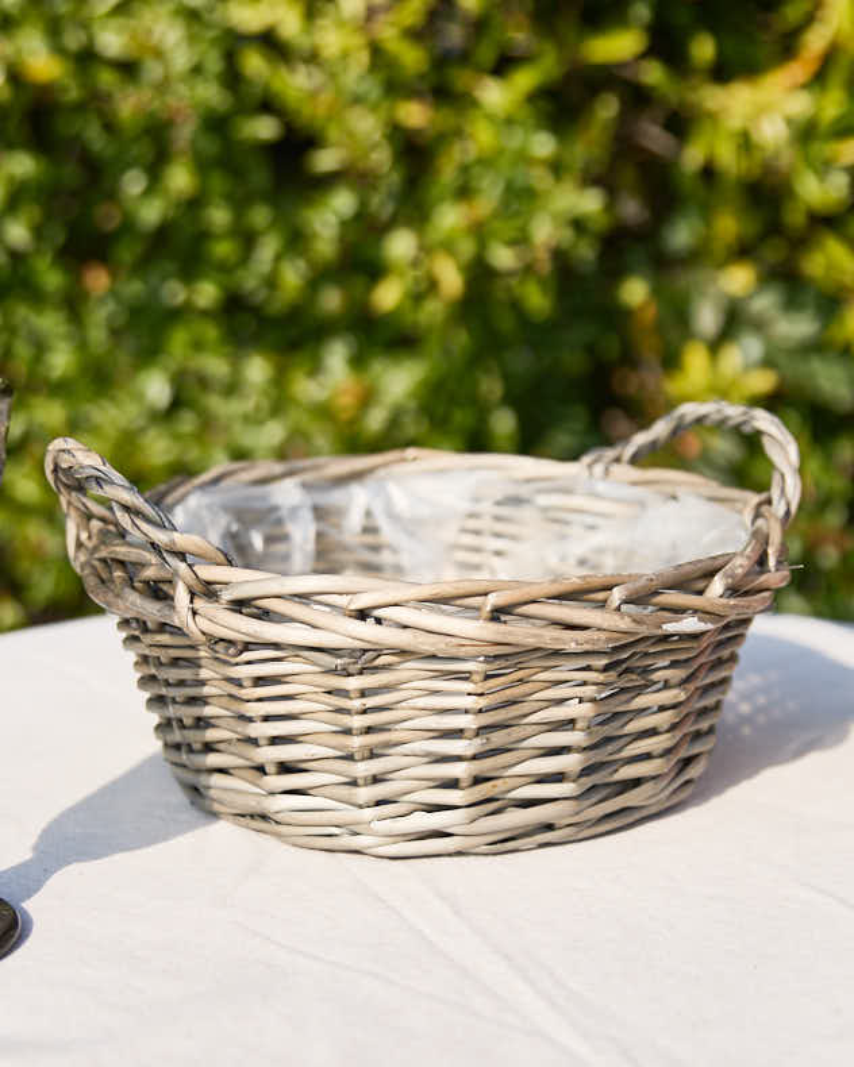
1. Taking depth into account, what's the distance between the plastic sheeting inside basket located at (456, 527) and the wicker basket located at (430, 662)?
0.311 meters
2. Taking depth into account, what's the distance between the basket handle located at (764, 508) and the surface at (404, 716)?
0.187 meters
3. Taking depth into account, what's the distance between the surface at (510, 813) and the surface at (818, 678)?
0.298 meters
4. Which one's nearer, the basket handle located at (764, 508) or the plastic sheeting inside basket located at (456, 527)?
The basket handle
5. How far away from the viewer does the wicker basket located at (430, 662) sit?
0.675 meters
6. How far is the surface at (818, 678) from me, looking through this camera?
0.946 meters
